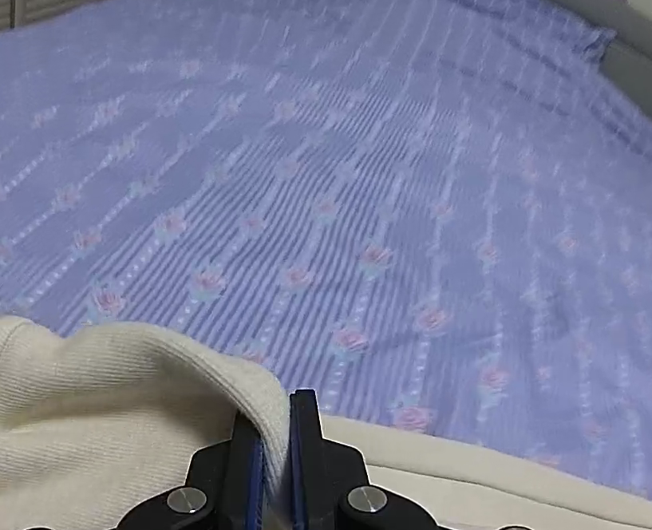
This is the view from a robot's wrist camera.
**Question:** Of the surface at (606, 385) and the surface at (179, 63), which has the smaller depth?
**Answer:** surface at (606, 385)

**Question:** Now find how far the surface at (176, 346) is from the surface at (179, 63). In cm, please.
**Answer:** 56.8

**Question:** Given the surface at (119, 56) and the surface at (176, 346), return the one closer to the camera.
**Answer:** surface at (176, 346)

**Question:** Which has the larger depth value, the surface at (508, 63) or the surface at (393, 503)?
**Answer:** surface at (508, 63)

**Question:** For this image, determine the depth of the surface at (614, 108). In cm, please.
**Answer:** 113.5

**Question:** Give an estimate of the distance between the surface at (508, 63) and the surface at (606, 385). In cm, please.
**Answer:** 99.0

